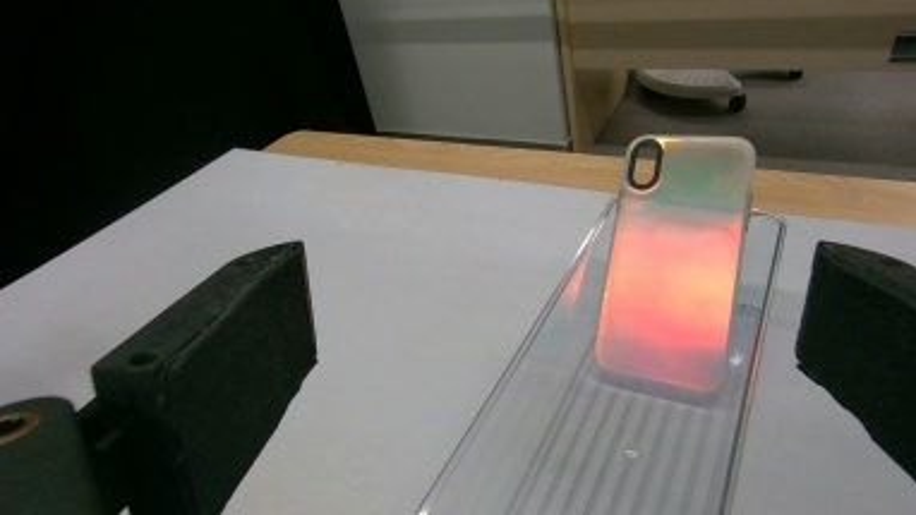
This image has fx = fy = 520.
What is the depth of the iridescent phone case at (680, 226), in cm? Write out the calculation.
True span ≈ 14.8 cm
Opposite edges: (655, 392), (694, 136)
Span in the image = √((694 - 655)² + (392 - 136)²) = 259 px
Distance = focal length · true span / span in the image = 520 · 14.8 / 259 = 29.7 cm
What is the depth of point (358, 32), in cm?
174.2
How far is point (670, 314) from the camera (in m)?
0.289
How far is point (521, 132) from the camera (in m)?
1.727
